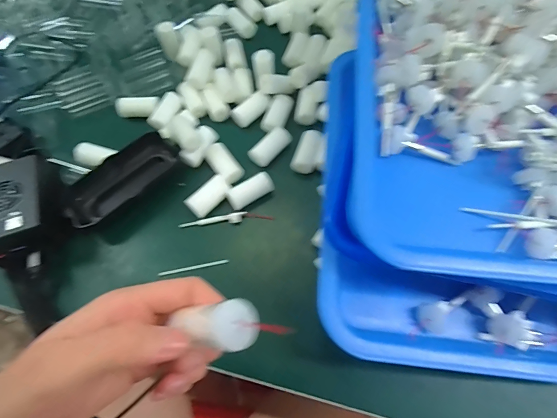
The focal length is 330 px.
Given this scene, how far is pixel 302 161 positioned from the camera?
0.323 meters

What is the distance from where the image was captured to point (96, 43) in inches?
16.06

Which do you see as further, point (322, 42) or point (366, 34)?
point (322, 42)

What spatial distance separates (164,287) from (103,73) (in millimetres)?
326

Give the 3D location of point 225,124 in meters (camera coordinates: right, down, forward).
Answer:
(-0.058, -0.092, 0.360)

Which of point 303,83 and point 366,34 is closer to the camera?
point 366,34

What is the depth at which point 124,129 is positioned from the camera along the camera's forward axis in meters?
0.390

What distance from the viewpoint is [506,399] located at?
0.250 metres

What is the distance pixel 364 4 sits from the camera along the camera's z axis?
0.893ft

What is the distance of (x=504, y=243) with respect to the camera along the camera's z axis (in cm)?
22.7

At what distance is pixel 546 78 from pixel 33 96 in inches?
18.98

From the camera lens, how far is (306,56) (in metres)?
0.382

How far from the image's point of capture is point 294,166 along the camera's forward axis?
12.76 inches

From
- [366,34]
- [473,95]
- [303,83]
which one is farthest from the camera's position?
[303,83]

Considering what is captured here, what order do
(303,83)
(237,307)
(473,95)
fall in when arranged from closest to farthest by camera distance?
(237,307), (473,95), (303,83)

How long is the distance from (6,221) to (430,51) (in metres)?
0.353

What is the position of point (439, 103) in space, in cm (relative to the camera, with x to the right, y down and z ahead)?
(11.8, -7.7, 24.2)

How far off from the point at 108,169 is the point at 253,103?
0.529 feet

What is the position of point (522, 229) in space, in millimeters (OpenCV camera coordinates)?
(165, 14, 223)

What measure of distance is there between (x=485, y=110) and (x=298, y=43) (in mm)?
237

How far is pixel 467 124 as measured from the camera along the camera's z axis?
236mm
